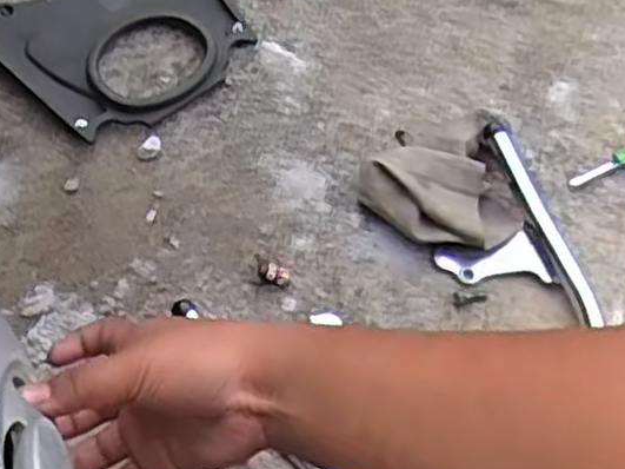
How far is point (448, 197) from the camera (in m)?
0.756
